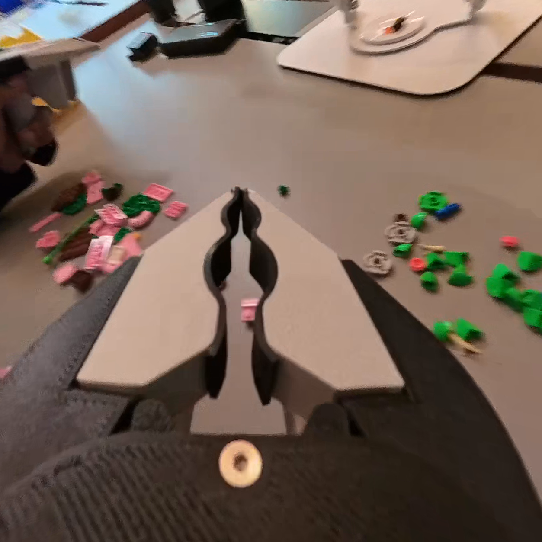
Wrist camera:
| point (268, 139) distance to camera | 32.1 centimetres |
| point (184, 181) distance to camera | 32.1 centimetres |
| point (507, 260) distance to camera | 20.2 centimetres |
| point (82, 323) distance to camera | 7.5 centimetres |
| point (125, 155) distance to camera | 38.2 centimetres |
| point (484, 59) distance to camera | 28.8 centimetres |
